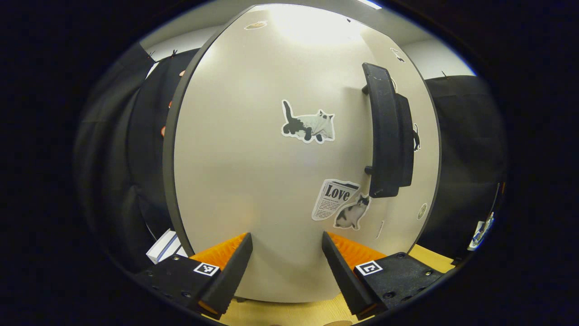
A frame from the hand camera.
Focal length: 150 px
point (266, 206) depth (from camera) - 0.14m
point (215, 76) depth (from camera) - 0.13m
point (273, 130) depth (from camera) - 0.14m
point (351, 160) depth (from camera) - 0.14m
